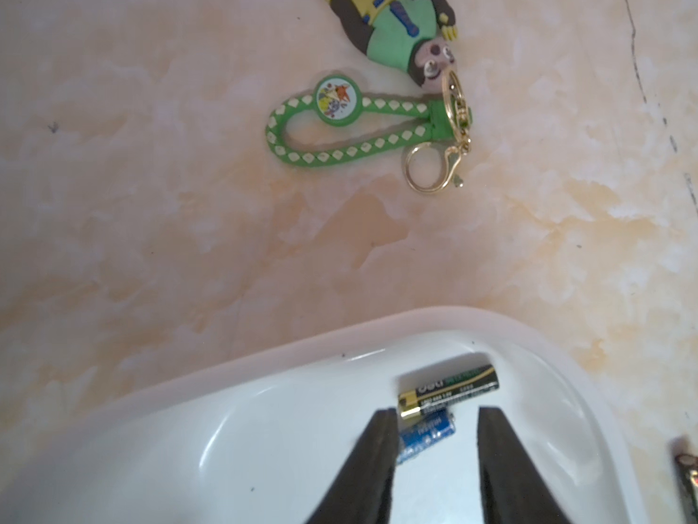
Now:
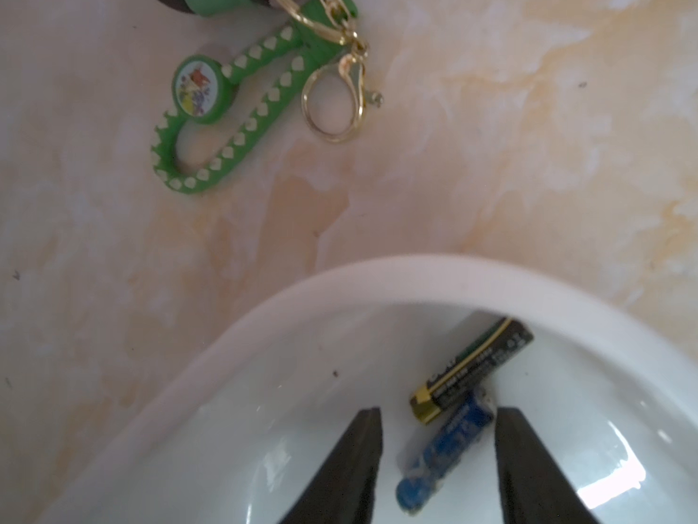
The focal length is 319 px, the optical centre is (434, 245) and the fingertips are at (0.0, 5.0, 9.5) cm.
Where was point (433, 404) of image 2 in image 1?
[417, 408]
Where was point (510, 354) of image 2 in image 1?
[481, 393]
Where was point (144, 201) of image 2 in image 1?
[234, 142]
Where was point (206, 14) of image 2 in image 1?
[373, 59]
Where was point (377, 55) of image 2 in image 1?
[470, 156]
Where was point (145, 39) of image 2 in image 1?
[305, 34]
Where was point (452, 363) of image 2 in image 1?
[440, 384]
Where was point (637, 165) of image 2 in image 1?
[590, 308]
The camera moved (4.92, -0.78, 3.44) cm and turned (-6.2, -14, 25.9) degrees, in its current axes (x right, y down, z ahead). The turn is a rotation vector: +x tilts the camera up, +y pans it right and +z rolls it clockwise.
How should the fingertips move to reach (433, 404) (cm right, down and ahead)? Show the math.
Same point in image 1: (417, 408)
Lens distortion: small
Without the rotation = (417, 408) rotated by (6.2, 14, -25.9) degrees = (558, 347)
Parallax in x = 558 − 433 = 125 px
Pixels from centre = 558 − 434 = 124 px
Depth = (focal length × move right − pixels from centre × move ahead) / parallax = (319 × 4.92 − 124 × 3.44) / 125 = (1569.48 − 426.56) / 125 = 1142.92 / 125 = 9.1 cm
Right of the camera ≈ 0.0 cm
Down from the camera ≈ 4.3 cm
Offset = (right, down, depth) − fingertips = (0.0, 4.3, 9.1) − (0.0, 5.0, 9.5) = (0.0, -0.7, -0.4) cm
Would closing now pinch that exact spot? yes
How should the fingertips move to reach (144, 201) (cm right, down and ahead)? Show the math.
Same point in image 1: (234, 142)
Lens distortion: small
Without the rotation = (234, 142) rotated by (6.2, 14, -25.9) degrees = (296, 192)
Parallax in x = 296 − 144 = 152 px
Pixels from centre = 296 − 434 = -138 px
Depth = (focal length × move right − pixels from centre × move ahead) / parallax = (319 × 4.92 − (-138) × 3.44) / 152 = (1569.48 − (-474.72)) / 152 = 2044.2 / 152 = 13.4 cm
Right of the camera = (x − centre x) × depth / focal length = (144 − 434) × 13.4 / 319 = -12.2 cm
Down from the camera = (y − centre y) × depth / focal length = (201 − 245) × 13.4 / 319 = -1.8 cm
Offset = (right, down, depth) − fingertips = (-12.2, -1.8, 13.4) − (0.0, 5.0, 9.5) = (-12.2, -6.8, 3.9) cm
Would closing now pinch that exact spot? no
